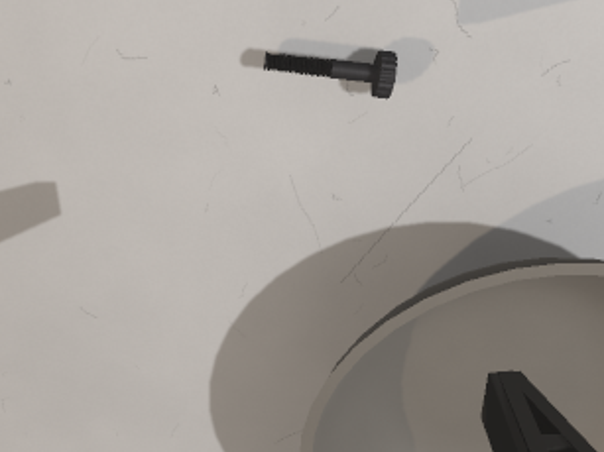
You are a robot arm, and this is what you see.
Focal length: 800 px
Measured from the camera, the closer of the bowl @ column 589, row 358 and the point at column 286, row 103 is the point at column 286, row 103.
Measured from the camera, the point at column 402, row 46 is seventeen centimetres away.
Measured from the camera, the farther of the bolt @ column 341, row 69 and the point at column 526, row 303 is the point at column 526, row 303.
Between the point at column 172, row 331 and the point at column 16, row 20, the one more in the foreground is the point at column 16, row 20.
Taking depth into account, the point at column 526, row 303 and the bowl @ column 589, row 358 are three centimetres apart.
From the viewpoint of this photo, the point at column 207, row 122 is eighteen centimetres away.
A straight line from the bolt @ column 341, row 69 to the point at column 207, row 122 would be three centimetres long.
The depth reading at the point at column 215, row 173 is eighteen centimetres.
